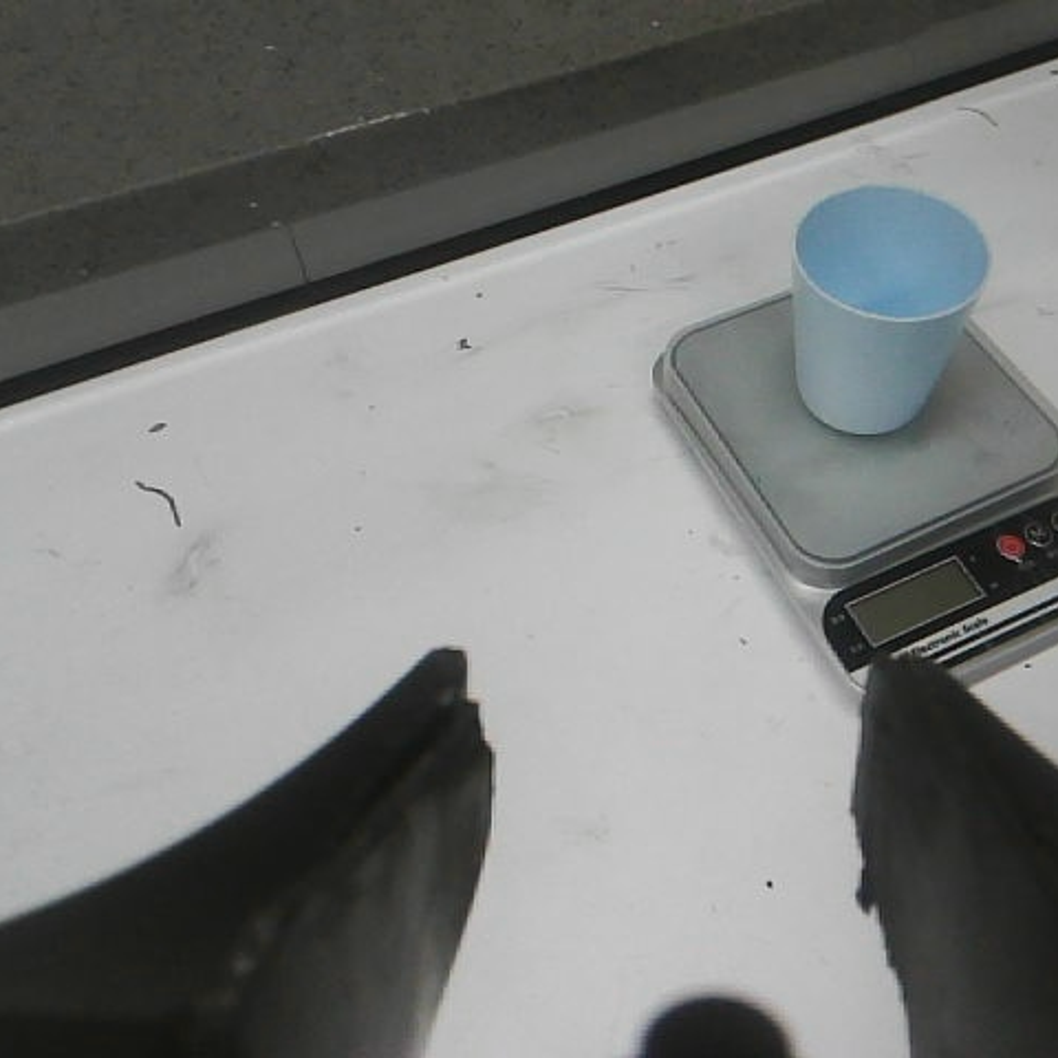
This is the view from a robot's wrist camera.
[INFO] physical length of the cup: 0.098 m
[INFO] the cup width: 0.066 m
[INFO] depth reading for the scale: 0.448 m
